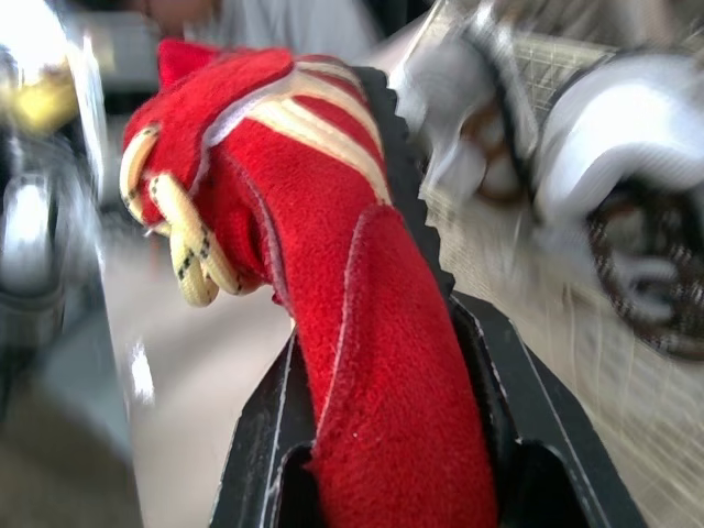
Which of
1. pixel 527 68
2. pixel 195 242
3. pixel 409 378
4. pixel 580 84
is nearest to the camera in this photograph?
pixel 409 378

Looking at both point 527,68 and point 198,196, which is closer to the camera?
point 198,196

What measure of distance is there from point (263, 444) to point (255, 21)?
834mm

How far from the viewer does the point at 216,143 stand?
0.081m

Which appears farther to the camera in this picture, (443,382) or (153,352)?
(153,352)

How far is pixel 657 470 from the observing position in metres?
0.218

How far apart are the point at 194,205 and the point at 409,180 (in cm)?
5.2

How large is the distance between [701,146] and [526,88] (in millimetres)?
116

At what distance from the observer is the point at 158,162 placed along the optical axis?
0.084m

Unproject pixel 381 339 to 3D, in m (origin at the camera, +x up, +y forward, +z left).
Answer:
(-0.010, 0.059, -0.004)

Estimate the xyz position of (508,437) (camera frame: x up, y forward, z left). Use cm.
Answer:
(-2.3, 5.7, -2.1)

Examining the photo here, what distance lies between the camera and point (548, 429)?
0.188ft

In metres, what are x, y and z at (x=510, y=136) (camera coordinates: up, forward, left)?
(0.065, 0.210, -0.078)

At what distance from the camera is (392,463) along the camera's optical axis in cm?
5.3

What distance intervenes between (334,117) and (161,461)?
33.7cm

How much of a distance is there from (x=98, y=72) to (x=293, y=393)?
0.692 feet

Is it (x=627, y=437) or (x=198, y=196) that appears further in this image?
(x=627, y=437)

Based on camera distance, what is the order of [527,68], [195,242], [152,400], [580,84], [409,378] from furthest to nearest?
1. [152,400]
2. [527,68]
3. [580,84]
4. [195,242]
5. [409,378]

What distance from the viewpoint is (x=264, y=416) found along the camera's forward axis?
0.204 ft

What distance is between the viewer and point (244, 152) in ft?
0.254

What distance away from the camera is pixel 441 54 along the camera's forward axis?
7.88 inches

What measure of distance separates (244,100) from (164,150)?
0.019m

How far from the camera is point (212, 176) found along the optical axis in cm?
8.2
